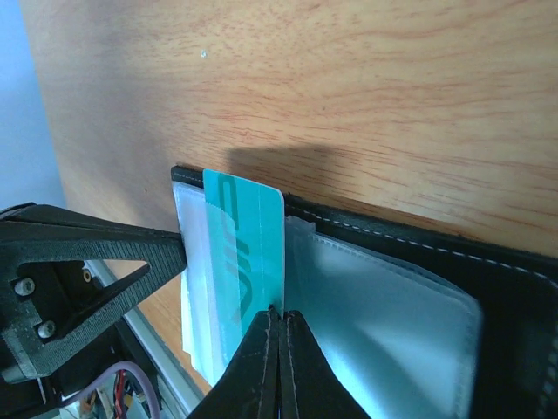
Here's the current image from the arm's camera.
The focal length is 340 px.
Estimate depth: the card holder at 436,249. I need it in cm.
7.1 centimeters
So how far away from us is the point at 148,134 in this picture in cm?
18.7 centimeters
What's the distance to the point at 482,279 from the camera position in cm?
6.5 centimeters
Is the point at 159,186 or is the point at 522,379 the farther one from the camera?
The point at 159,186
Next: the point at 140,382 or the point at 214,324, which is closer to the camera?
The point at 214,324
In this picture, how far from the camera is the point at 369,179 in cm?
8.3 centimeters
